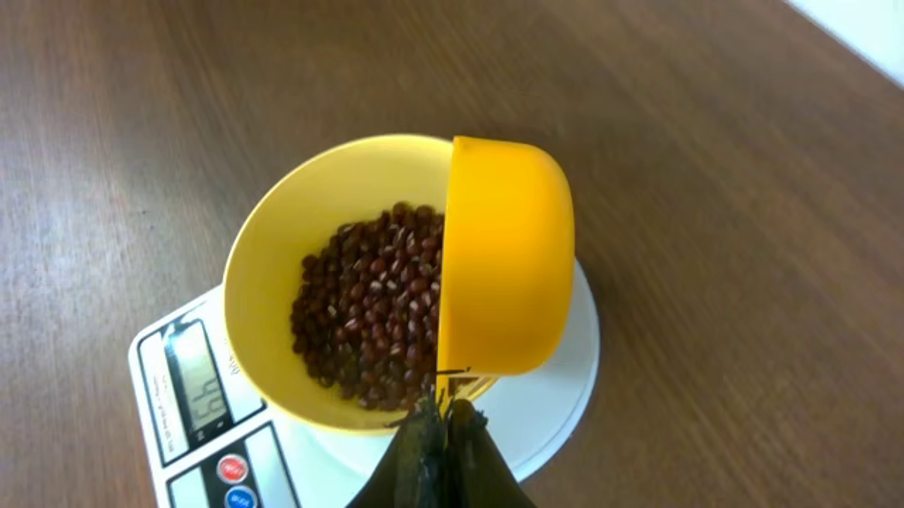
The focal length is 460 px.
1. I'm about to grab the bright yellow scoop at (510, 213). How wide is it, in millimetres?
About 34 mm.
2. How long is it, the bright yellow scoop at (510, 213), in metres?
About 0.064 m.
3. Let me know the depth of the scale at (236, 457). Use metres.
About 0.205 m.
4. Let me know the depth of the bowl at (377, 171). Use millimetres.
About 205 mm.
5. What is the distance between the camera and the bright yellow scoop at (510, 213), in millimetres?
About 117 mm.
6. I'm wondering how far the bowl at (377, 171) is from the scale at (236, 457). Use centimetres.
About 14.4 cm.
